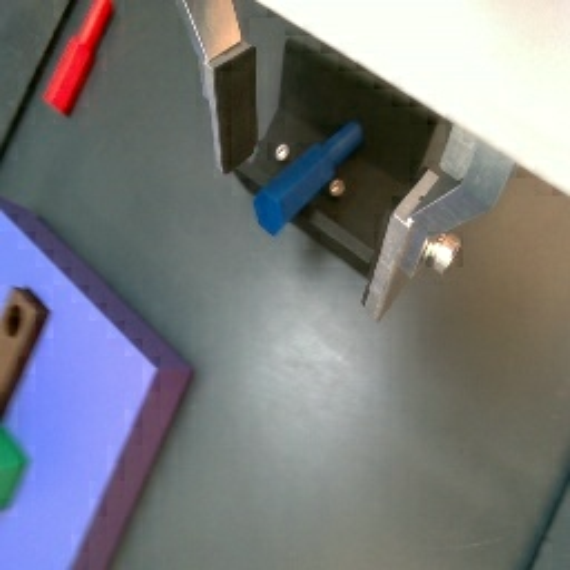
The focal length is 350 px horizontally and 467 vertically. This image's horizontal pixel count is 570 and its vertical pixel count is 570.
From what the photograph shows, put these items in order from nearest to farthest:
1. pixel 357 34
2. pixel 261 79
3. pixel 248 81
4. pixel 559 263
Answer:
1. pixel 357 34
2. pixel 248 81
3. pixel 559 263
4. pixel 261 79

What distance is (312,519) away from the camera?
0.812 ft

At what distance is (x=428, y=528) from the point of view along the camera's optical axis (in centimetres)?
22.7

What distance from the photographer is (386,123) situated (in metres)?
0.241

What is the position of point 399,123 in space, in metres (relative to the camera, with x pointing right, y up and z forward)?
(0.082, 0.084, 0.236)

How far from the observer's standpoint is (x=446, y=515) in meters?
0.226

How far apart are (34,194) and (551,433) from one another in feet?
1.549

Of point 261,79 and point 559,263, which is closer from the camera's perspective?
point 559,263

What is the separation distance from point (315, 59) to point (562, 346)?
0.219 m

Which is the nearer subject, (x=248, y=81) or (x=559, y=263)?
(x=248, y=81)

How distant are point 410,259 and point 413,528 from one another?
179 mm

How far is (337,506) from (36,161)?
389 millimetres

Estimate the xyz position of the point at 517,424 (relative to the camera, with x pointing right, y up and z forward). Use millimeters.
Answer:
(153, -66, 221)

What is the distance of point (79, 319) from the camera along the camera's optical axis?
25.9 cm

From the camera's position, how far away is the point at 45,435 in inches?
10.01

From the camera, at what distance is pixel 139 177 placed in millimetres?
327

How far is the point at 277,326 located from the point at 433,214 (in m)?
0.181

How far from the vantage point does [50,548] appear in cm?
24.1

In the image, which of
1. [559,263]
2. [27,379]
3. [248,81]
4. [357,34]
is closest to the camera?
[357,34]

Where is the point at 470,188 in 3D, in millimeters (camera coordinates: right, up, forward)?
(52, 20, 93)

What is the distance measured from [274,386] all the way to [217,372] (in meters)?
0.049

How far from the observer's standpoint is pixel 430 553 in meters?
0.225
